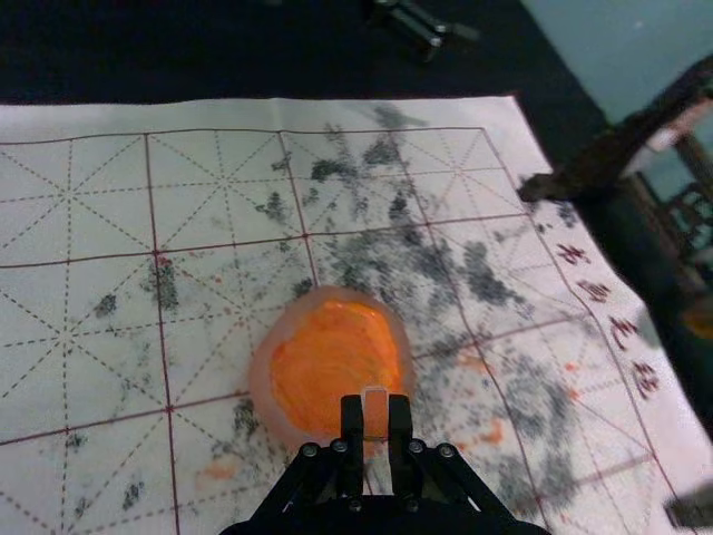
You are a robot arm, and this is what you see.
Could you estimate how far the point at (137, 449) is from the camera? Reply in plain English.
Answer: That's 22.5cm.
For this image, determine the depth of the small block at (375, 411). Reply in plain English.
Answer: It's about 15.1cm away.
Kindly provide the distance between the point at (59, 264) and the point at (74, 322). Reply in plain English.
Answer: It comes to 4.0cm.
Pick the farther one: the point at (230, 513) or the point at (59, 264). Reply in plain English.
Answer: The point at (59, 264).
